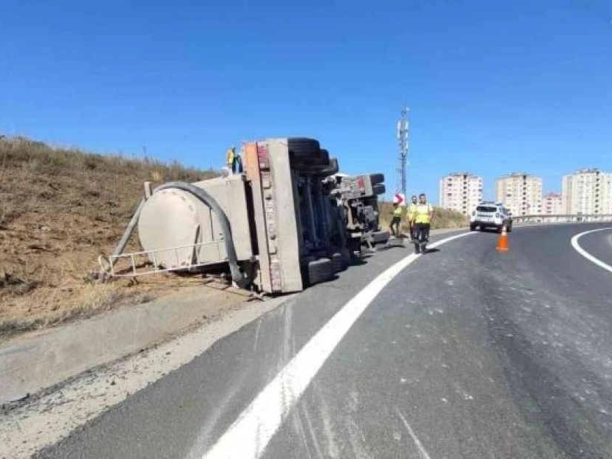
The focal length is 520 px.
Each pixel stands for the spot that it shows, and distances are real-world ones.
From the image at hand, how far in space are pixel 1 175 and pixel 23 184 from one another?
0.48m

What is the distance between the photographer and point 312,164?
1012cm

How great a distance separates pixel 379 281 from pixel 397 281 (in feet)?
1.01

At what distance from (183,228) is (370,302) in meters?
3.59

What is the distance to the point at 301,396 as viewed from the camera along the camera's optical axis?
12.5 feet

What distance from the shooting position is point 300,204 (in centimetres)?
1031

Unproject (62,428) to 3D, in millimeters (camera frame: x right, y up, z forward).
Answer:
(-1608, -1313, 3444)

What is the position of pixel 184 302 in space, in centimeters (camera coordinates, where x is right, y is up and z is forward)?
(-172, -105, 742)

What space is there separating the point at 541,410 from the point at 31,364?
424 cm

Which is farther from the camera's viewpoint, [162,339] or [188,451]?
[162,339]

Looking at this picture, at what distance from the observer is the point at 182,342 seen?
18.0ft

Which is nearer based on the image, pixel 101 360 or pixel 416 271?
pixel 101 360

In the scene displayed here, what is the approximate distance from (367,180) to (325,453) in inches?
497

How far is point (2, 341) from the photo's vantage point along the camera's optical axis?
525cm

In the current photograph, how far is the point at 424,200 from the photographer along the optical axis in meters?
15.8

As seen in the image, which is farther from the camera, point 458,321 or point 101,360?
point 458,321

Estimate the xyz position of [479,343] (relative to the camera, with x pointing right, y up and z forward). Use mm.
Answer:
(1733, -1138, 5192)

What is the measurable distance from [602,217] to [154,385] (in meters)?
76.7

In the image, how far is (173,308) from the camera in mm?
7074

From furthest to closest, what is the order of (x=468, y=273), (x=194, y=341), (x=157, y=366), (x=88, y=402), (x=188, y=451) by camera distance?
(x=468, y=273) > (x=194, y=341) > (x=157, y=366) > (x=88, y=402) > (x=188, y=451)

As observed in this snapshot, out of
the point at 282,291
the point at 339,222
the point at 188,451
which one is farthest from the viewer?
the point at 339,222

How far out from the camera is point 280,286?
26.7 ft

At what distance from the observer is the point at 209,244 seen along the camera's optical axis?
8557mm
